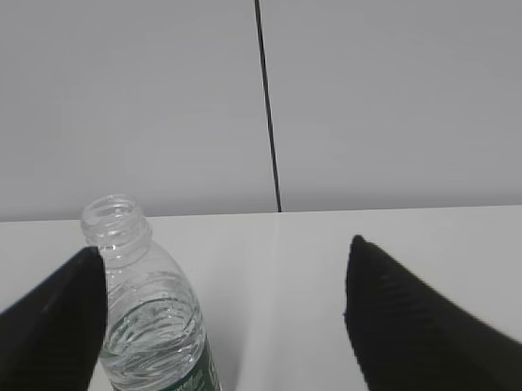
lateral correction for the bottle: left 3.5 centimeters
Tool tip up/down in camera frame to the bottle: down
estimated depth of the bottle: 24.2 centimeters
